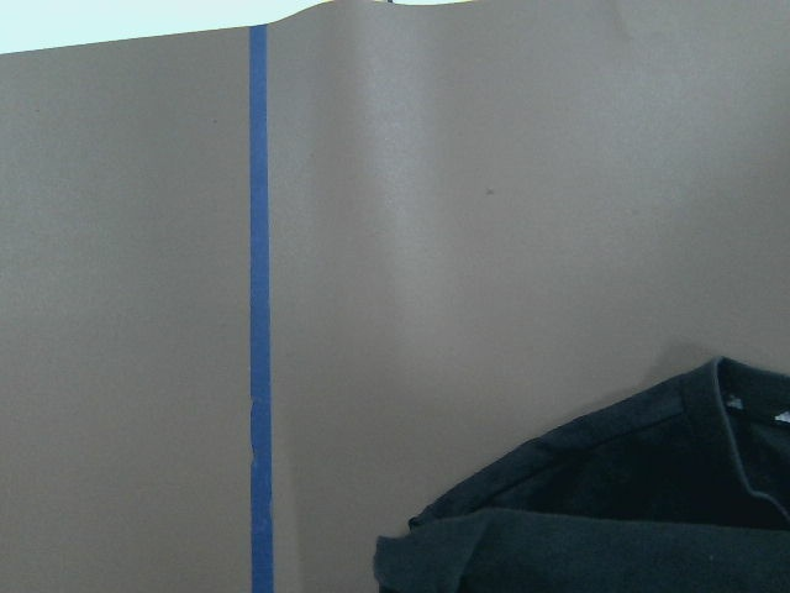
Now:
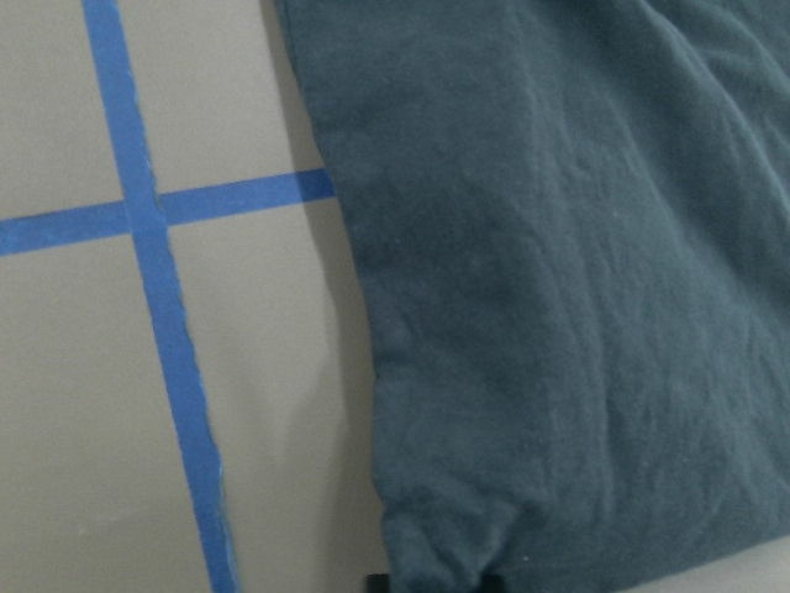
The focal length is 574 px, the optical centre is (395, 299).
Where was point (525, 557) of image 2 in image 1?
out of view
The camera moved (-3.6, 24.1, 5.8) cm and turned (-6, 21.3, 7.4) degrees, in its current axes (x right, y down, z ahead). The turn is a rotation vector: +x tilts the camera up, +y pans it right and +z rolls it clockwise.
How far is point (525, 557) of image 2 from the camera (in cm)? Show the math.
Same point in image 1: out of view, so can't triangulate
Depth ≈ 16.9 cm
